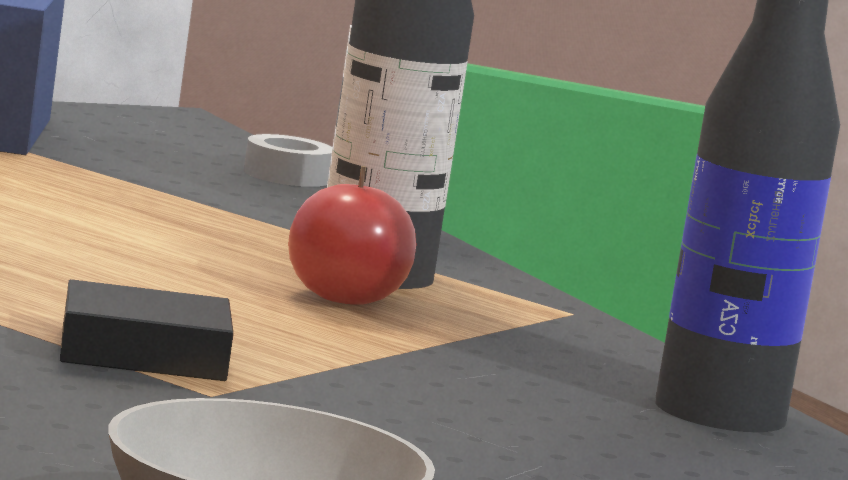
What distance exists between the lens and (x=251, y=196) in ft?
5.393

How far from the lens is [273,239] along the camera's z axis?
1.545 meters

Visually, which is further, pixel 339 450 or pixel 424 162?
pixel 424 162

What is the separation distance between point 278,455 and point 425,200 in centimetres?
39.8

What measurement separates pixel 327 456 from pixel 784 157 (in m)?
0.296

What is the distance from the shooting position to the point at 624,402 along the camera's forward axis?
1327 millimetres

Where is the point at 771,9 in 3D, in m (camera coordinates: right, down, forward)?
(0.151, -0.100, 1.285)

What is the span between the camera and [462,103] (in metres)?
2.775

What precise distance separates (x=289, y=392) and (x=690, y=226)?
195mm

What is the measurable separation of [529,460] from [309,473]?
15.3cm

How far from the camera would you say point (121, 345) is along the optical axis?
4.109 feet

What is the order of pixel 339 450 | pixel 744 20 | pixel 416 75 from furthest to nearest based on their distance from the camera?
pixel 744 20, pixel 416 75, pixel 339 450

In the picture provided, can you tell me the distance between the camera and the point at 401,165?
146.2cm

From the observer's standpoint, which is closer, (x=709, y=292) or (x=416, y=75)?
(x=709, y=292)

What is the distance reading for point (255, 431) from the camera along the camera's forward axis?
3.580 feet

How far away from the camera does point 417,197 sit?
1.469m

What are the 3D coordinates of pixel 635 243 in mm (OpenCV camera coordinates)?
(198, 3, 2766)

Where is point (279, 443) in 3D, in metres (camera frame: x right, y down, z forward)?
(-0.053, 0.075, 1.091)

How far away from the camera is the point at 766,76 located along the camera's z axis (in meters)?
1.282

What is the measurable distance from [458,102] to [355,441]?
1.371 ft

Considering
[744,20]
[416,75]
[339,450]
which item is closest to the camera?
[339,450]

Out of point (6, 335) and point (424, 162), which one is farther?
point (424, 162)

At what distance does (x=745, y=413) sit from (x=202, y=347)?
243 mm
